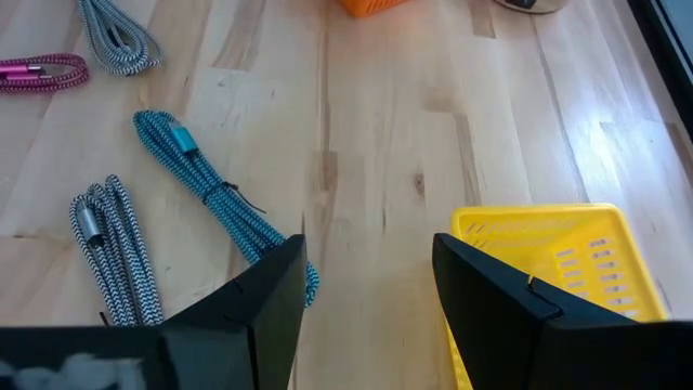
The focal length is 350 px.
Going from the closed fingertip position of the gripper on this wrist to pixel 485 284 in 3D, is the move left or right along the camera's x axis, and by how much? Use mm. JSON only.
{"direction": "right", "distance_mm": 22}

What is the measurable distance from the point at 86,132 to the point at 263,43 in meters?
0.14

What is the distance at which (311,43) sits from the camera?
0.30m

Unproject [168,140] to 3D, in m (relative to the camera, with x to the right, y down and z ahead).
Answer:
(-0.114, -0.036, 0.227)

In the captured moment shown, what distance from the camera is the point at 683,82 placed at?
34.8 centimetres

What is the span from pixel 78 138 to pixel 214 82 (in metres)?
0.10

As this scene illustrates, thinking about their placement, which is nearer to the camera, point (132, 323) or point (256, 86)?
point (132, 323)

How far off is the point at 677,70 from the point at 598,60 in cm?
8.0

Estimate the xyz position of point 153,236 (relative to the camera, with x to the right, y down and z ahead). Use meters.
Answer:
(-0.117, 0.025, 0.213)

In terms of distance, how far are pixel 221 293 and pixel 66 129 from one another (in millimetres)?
235

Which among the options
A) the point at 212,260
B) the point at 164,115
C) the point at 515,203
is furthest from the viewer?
the point at 515,203

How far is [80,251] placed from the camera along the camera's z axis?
0.20m

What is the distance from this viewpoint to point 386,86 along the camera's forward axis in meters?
0.29

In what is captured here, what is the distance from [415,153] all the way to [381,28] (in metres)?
0.13

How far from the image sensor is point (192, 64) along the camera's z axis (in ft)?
0.88

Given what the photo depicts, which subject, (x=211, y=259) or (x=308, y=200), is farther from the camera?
(x=308, y=200)

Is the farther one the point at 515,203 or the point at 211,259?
the point at 515,203

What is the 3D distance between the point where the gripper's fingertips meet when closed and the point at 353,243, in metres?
0.13

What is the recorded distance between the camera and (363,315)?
0.22m

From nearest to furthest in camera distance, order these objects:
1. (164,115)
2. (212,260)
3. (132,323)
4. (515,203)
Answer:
(132,323), (212,260), (164,115), (515,203)

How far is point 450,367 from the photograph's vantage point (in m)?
0.21

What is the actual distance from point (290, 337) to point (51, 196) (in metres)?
0.21

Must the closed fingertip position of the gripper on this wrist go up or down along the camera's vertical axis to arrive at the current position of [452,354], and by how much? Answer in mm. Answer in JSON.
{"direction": "down", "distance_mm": 79}

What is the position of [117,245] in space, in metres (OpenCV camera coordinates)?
(-0.132, 0.029, 0.202)

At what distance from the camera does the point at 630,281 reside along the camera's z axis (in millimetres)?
200

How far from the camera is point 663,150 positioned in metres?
0.32

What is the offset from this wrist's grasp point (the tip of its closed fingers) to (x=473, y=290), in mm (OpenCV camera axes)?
(21, 5, -24)
